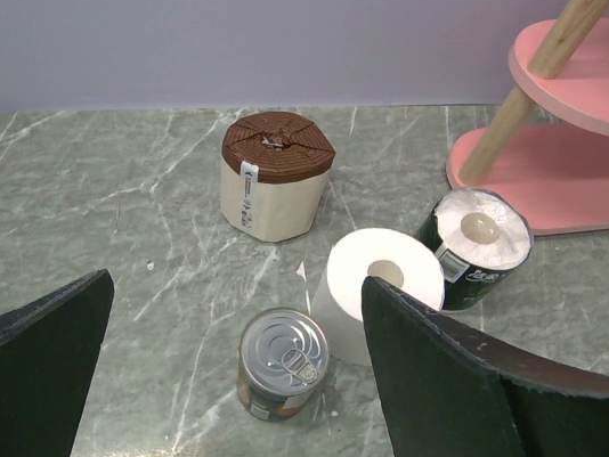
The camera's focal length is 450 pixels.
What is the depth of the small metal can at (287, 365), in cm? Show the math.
Physical size ≈ 7.0 cm
Opposite edges: (239, 362), (326, 368)
Size in pixels = √((326 - 239)² + (368 - 362)²) = 87 px
Distance = focal length × physical size / size in pixels = 450 × 7.0 / 87 = 36.2 cm
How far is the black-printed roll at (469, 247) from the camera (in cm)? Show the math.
Physical size ≈ 9.6 cm
Opposite edges: (434, 206), (499, 281)
Size in pixels = √((499 - 434)² + (281 - 206)²) = 99 px
Distance = focal length × physical size / size in pixels = 450 × 9.6 / 99 = 43.6 cm
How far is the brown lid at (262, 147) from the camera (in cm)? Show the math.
Physical size ≈ 12.0 cm
Opposite edges: (222, 147), (332, 147)
Size in pixels = 332 - 222 = 110 px
Distance = focal length × physical size / size in pixels = 450 × 12.0 / 110 = 49.1 cm
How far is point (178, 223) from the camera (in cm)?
55.8
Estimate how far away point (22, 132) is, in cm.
63.0
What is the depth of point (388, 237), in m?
0.44
